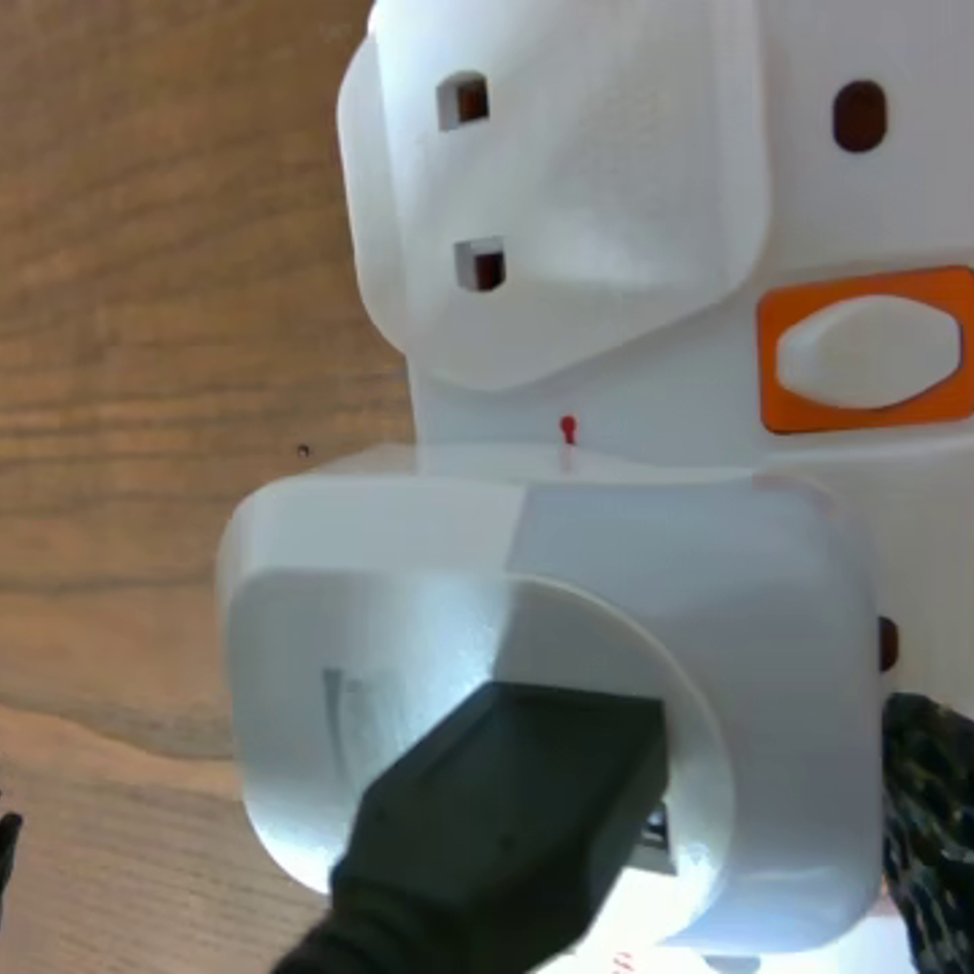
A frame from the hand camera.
The white adapter at (680, 185) lies roughly 7.1cm from the fingertips.
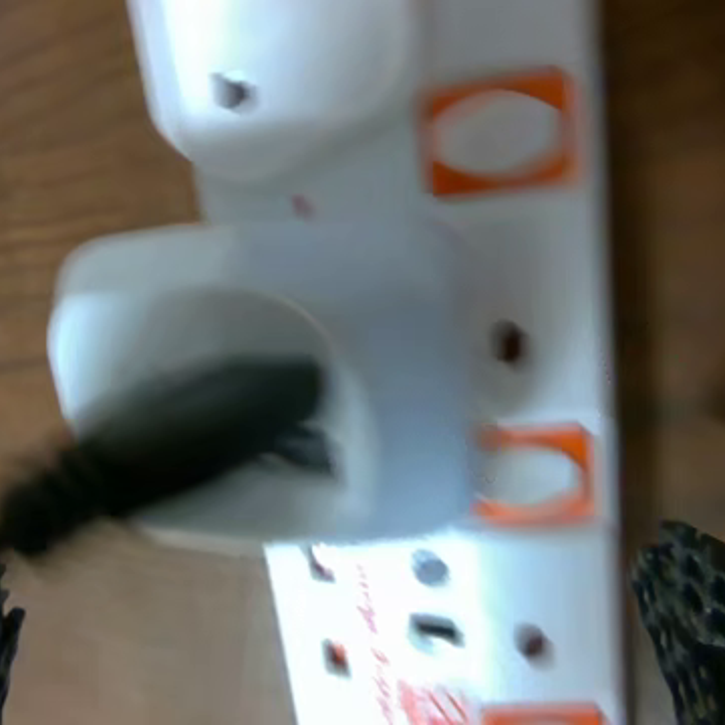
The socket strip at (454, 627) lies roughly 4.1cm from the fingertips.
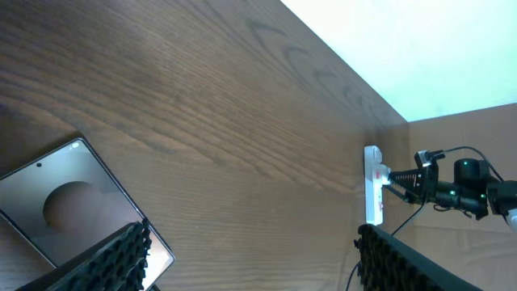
The phone at (67, 204) lies roughly 21.4cm from the fingertips.
